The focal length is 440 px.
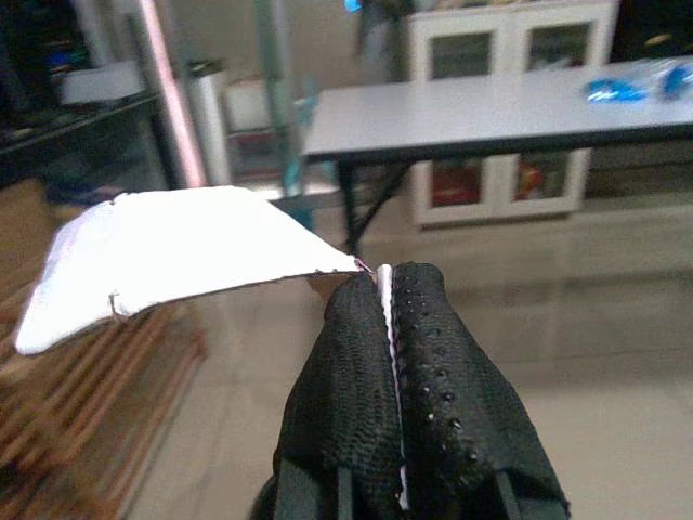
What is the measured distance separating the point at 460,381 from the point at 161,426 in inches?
48.02

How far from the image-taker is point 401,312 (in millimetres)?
79

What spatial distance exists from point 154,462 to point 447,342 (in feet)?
3.78

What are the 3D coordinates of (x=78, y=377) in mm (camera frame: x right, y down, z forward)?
(-564, 243, 910)

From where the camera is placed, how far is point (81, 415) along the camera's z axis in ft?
2.68

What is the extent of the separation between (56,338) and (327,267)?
0.211 ft

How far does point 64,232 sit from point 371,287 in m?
0.10

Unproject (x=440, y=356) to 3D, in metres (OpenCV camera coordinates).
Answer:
(0.013, 0.014, 0.065)

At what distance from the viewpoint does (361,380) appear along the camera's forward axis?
6.1 cm

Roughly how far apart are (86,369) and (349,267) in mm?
1057

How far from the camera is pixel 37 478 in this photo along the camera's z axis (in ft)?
2.99

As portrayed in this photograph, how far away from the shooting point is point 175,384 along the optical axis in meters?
1.16

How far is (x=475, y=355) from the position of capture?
0.07 metres

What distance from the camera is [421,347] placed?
0.07 metres

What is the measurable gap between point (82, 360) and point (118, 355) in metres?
0.10

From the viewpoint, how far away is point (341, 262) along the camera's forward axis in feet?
0.35

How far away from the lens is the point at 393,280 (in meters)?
0.09

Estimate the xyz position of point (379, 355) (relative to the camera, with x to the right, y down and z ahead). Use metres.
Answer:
(0.004, 0.014, 0.066)
